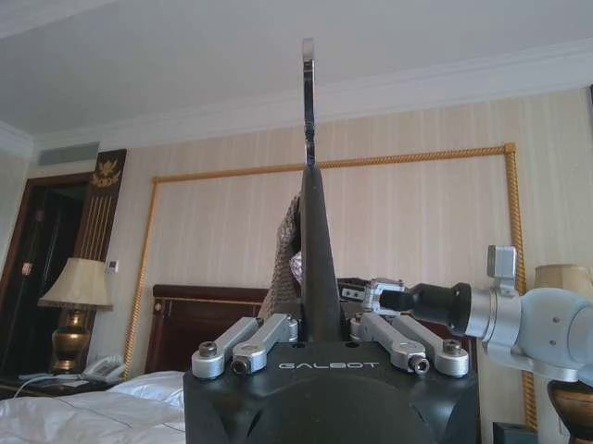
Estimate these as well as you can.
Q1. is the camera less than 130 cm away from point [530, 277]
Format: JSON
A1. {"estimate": false}

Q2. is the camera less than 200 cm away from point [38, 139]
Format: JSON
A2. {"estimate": false}

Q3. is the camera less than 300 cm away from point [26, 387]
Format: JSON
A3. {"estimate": true}

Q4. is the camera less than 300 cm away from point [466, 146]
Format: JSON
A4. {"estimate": true}

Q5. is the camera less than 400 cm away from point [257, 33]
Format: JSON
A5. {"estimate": true}

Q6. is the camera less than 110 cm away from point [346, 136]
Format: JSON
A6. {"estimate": false}

